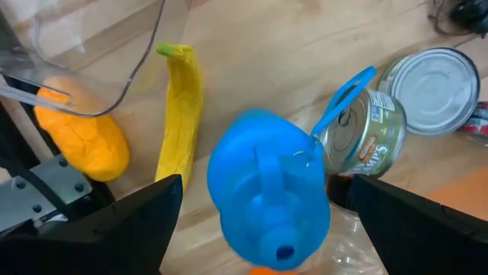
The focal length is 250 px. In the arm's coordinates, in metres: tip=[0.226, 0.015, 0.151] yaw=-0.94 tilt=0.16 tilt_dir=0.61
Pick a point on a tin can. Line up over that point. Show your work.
Tin can: pixel (363, 137)
Spot straight below the gripper: (269, 182)
Gap right in the image ≈ 0.082 m
Gap up in the image ≈ 0.005 m
Image right, in the arm's axes = (cos(yaw), sin(yaw)) = (cos(-0.94), sin(-0.94)) = (0.590, -0.808)
Image up, in the arm's axes = (-sin(yaw), cos(yaw)) = (0.808, 0.590)
Move = gap right · image right + gap up · image up = 0.082 · (0.590, -0.808) + 0.005 · (0.808, 0.590) = (0.052, -0.063) m
New position = tip + move = (0.226, 0.015) + (0.052, -0.063) = (0.278, -0.048) m
Distance to move = √(0.052² + (-0.063)²) = 0.082 m
Lined up before moving (within 0.02 m)? 0.082 ≥ 0.02, so no
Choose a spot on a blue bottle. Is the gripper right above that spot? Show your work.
Blue bottle: pixel (267, 171)
Spot straight below the gripper: (269, 182)
Gap right in the image ≈ -0.002 m
Gap up in the image ≈ 0.009 m
Image right, in the arm's axes = (cos(yaw), sin(yaw)) = (cos(-0.94), sin(-0.94)) = (0.590, -0.808)
Image up, in the arm's axes = (-sin(yaw), cos(yaw)) = (0.808, 0.590)
Move = gap right · image right + gap up · image up = -0.002 · (0.590, -0.808) + 0.009 · (0.808, 0.590) = (0.006, 0.007) m
New position = tip + move = (0.226, 0.015) + (0.006, 0.007) = (0.232, 0.022) m
Distance to move = √(0.006² + 0.007²) = 0.009 m
Lined up (within 0.02 m)? 0.009 < 0.02, so yes
